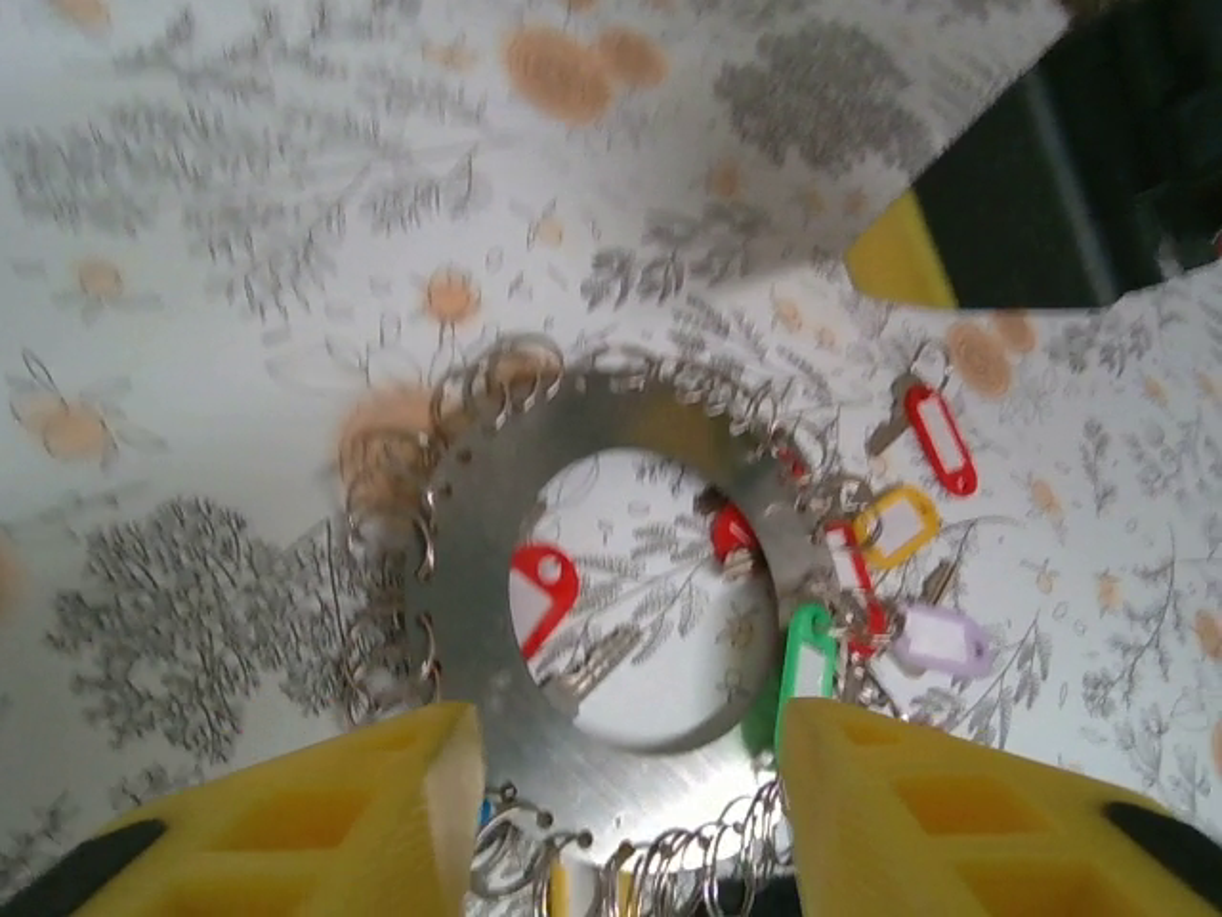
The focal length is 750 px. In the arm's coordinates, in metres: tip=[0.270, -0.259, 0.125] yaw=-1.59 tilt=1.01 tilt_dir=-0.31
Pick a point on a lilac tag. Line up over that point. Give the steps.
Lilac tag: pixel (940, 639)
Spot straight below the gripper: (456, 792)
Gap right in the image ≈ 0.164 m
Gap up in the image ≈ 0.052 m
Image right, in the arm's axes = (cos(yaw), sin(yaw)) = (cos(-1.59), sin(-1.59)) = (-0.019, -1.000)
Image up, in the arm's axes = (-sin(yaw), cos(yaw)) = (1.000, -0.019)
Move = gap right * image right + gap up * image up = 0.164 * (-0.019, -1.000) + 0.052 * (1.000, -0.019) = (0.049, -0.165) m
Target = tip + move = (0.270, -0.259) + (0.049, -0.165) = (0.319, -0.424) m
Distance to move = sqrt(0.049^2 + (-0.165)^2) = 0.172 m
Already lined up (within 0.02 m)? 0.172 >= 0.02, so no
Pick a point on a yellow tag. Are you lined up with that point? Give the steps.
Yellow tag: pixel (902, 524)
Spot straight below the gripper: (456, 792)
Gap right in the image ≈ 0.155 m
Gap up in the image ≈ 0.093 m
Image right, in the arm's axes = (cos(yaw), sin(yaw)) = (cos(-1.59), sin(-1.59)) = (-0.019, -1.000)
Image up, in the arm's axes = (-sin(yaw), cos(yaw)) = (1.000, -0.019)
Move = gap right * image right + gap up * image up = 0.155 * (-0.019, -1.000) + 0.093 * (1.000, -0.019) = (0.090, -0.157) m
Target = tip + move = (0.270, -0.259) + (0.090, -0.157) = (0.360, -0.416) m
Distance to move = sqrt(0.090^2 + (-0.157)^2) = 0.181 m
Lined up (within 0.02 m)? 0.181 >= 0.02, so no
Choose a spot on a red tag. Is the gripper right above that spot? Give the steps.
Red tag: pixel (944, 447)
Spot straight below the gripper: (456, 792)
Gap right in the image ≈ 0.186 m
Gap up in the image ≈ 0.132 m
Image right, in the arm's axes = (cos(yaw), sin(yaw)) = (cos(-1.59), sin(-1.59)) = (-0.019, -1.000)
Image up, in the arm's axes = (-sin(yaw), cos(yaw)) = (1.000, -0.019)
Move = gap right * image right + gap up * image up = 0.186 * (-0.019, -1.000) + 0.132 * (1.000, -0.019) = (0.128, -0.189) m
Target = tip + move = (0.270, -0.259) + (0.128, -0.189) = (0.398, -0.448) m
Distance to move = sqrt(0.128^2 + (-0.189)^2) = 0.228 m
Lined up (within 0.02 m)? 0.228 >= 0.02, so no
